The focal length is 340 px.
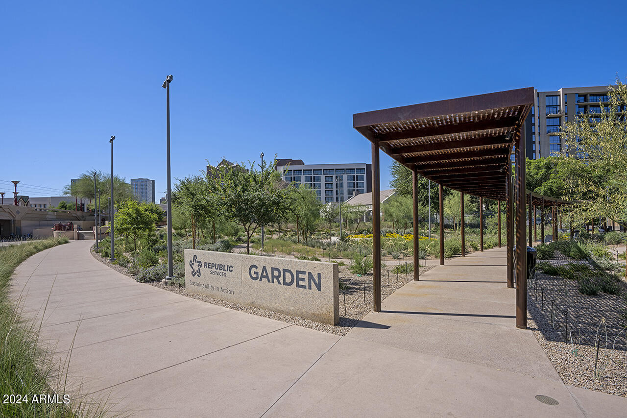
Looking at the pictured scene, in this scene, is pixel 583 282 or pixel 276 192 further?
pixel 276 192

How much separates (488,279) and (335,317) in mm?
6591

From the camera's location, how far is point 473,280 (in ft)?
33.8

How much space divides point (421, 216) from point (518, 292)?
41317 mm

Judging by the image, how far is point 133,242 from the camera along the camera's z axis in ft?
88.8

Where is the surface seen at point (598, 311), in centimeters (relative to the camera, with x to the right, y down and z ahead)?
(570, 206, 677)

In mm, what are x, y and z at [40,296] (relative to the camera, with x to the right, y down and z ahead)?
(-7565, 2420, 9398)

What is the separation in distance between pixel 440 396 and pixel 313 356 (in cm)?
180

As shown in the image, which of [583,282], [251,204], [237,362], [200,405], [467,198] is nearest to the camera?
[200,405]

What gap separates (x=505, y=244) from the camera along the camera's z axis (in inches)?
1025

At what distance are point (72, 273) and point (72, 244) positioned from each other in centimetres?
2623

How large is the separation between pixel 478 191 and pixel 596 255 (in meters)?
5.12

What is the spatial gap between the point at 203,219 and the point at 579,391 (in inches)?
820

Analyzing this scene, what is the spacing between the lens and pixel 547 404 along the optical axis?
3549 millimetres

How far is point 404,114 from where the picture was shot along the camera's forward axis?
639 cm

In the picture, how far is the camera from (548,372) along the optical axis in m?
4.25

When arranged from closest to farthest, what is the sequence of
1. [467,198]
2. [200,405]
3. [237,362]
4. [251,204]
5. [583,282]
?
[200,405] → [237,362] → [583,282] → [251,204] → [467,198]

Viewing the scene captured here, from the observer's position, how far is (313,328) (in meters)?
6.21

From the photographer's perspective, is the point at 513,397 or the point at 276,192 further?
the point at 276,192

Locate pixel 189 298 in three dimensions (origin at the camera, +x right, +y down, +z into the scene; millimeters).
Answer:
(-3274, 2364, 8930)

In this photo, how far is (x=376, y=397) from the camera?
12.3 feet

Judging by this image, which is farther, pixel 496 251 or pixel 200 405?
pixel 496 251

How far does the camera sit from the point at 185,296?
9203mm
